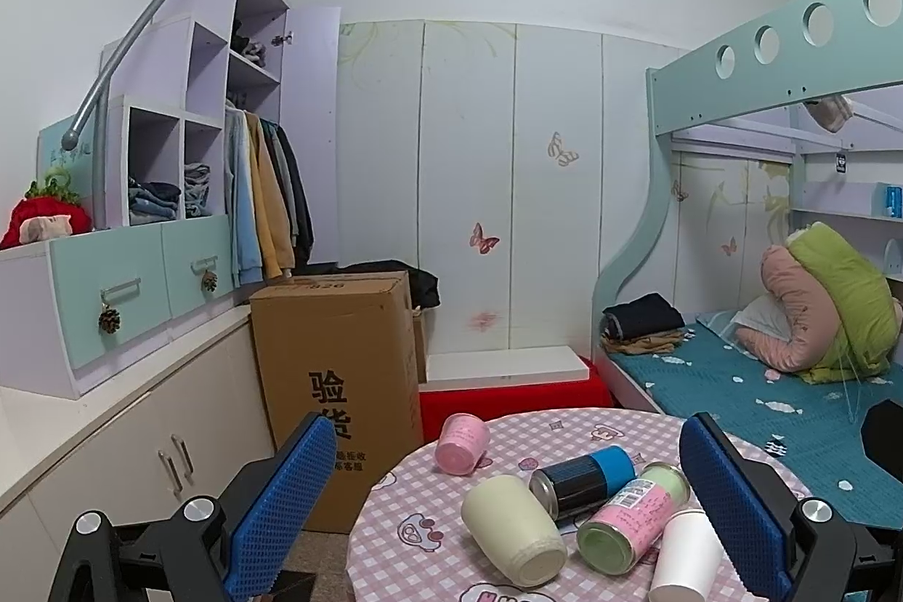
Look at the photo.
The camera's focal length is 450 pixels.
If someone behind the camera can't find the pink-and-green labelled cup at x=631, y=518, should I say check to the right or left of the pink cup at x=462, y=442? -> right
If a laser pointer's dot moved from the pink cup at x=462, y=442 to the white paper cup at x=686, y=562 on a screen displaying this picture, would it travel right or left? -> right
If a robot cleared objects in order of distance from the camera, farthest first, would the white paper cup at x=686, y=562 be cleared before the pink cup at x=462, y=442? -> no
If someone said the white paper cup at x=686, y=562 is farther from the camera than the pink cup at x=462, y=442, would they be right or wrong? -> wrong
